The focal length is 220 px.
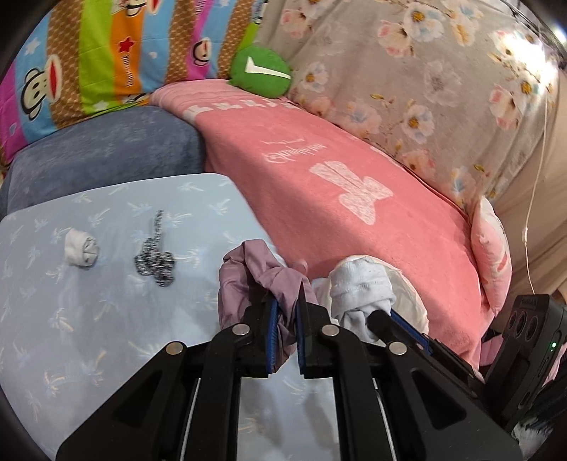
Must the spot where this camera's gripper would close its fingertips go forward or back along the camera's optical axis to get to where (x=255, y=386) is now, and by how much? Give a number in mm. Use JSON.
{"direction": "forward", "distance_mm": 90}

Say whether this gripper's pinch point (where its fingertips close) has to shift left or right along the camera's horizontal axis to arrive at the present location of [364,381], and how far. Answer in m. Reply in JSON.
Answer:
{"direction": "right", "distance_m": 0.022}

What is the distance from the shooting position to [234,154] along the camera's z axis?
566 mm

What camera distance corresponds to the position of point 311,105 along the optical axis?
1.036 metres

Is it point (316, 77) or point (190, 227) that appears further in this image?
point (316, 77)

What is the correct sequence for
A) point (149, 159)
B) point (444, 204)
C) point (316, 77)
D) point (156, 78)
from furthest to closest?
point (316, 77) > point (444, 204) > point (156, 78) > point (149, 159)

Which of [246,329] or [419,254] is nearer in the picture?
[246,329]

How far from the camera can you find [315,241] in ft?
1.699

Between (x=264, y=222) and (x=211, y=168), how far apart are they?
282 mm

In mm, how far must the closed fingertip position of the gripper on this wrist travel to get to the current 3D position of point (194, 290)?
208

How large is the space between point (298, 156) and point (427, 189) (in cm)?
65.1

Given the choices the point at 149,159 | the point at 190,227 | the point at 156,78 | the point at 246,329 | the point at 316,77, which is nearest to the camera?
the point at 246,329

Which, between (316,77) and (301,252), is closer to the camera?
(301,252)

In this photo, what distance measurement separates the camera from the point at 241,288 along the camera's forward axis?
127 millimetres

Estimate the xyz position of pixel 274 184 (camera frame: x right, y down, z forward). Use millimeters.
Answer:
(-33, -116, 524)

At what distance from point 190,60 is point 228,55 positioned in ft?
0.781

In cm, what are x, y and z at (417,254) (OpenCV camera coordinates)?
(32.4, 5.4, 47.7)

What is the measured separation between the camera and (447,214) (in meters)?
0.733

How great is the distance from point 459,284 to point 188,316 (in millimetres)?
640

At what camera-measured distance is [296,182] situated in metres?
0.500

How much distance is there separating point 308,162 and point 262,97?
0.603 meters

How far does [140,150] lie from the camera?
0.493 meters

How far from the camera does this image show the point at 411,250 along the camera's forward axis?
0.475 m

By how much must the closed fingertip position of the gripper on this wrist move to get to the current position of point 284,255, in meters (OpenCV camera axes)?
(-0.011, 0.027, 0.460)

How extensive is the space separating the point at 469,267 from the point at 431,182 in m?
0.483

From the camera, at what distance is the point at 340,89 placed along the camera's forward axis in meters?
0.889

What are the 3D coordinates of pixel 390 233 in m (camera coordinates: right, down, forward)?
(0.248, 0.003, 0.490)
